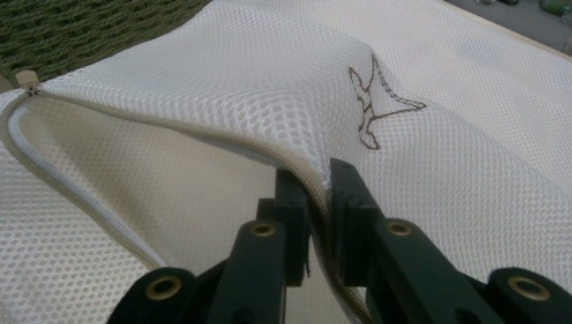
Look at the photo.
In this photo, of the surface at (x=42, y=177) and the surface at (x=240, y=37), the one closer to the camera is the surface at (x=42, y=177).
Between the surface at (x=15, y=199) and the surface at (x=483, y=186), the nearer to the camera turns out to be the surface at (x=15, y=199).
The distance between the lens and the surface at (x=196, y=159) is 20.0 cm.
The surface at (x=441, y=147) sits 21.3 cm from the camera.
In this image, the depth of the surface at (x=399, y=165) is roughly 20.9 cm.
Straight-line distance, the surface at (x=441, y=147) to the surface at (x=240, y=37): 17.1 cm.
